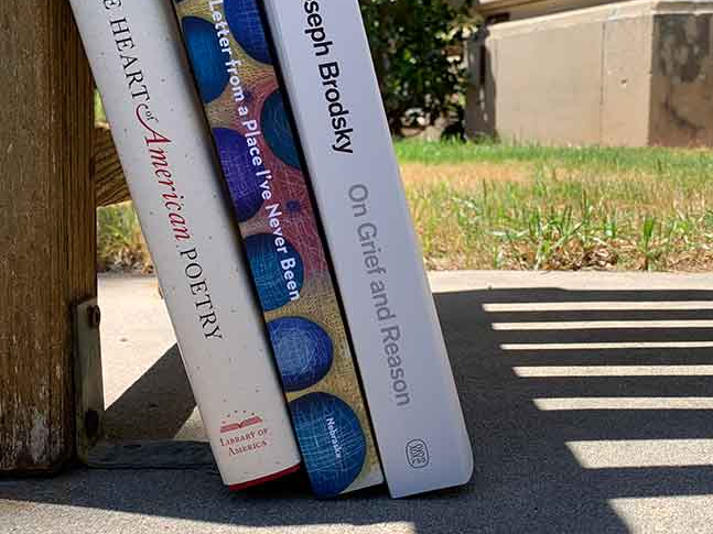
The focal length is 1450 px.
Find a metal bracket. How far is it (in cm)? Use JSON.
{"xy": [88, 377], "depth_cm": 57.1}
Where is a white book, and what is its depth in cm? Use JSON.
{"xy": [168, 161], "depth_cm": 53.4}
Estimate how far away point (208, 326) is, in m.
0.535
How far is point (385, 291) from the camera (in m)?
0.543
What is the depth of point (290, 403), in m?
0.541
